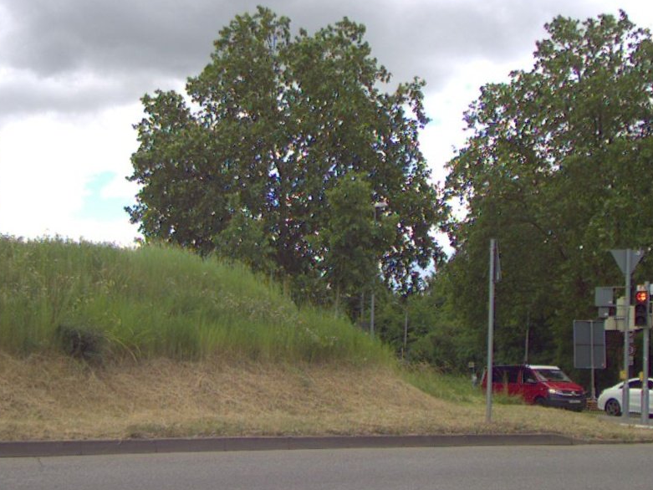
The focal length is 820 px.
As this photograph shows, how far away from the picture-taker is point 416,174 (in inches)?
1640

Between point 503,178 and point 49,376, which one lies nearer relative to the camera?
point 49,376

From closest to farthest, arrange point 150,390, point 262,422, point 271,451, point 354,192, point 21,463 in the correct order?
point 21,463
point 271,451
point 262,422
point 150,390
point 354,192

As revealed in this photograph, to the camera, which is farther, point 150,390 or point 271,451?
point 150,390

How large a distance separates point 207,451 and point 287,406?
4.00 m

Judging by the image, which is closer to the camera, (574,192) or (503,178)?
(574,192)

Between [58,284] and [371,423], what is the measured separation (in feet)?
20.4

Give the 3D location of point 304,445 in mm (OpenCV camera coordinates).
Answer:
(-291, 2522, 10738)

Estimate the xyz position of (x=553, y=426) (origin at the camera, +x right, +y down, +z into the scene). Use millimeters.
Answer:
(3661, 2898, 14151)

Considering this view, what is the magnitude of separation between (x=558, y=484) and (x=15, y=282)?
366 inches

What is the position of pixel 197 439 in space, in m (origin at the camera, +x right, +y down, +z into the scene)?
(-1.64, 2.39, 10.29)

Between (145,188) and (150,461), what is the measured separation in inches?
1115

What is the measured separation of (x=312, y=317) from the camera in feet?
58.8

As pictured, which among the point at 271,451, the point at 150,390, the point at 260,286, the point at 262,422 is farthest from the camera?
the point at 260,286

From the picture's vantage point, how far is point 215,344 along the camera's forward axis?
15.6 meters

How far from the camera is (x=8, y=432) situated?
8.84m

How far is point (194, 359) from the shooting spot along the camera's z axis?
14.9 metres

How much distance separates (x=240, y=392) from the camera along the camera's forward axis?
14490 mm

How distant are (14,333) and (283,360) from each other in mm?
5477

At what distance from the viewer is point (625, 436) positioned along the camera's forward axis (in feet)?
48.6

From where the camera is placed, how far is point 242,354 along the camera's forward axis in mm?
15810

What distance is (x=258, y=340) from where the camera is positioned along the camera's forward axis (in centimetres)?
1616

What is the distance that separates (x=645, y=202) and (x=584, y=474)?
127ft
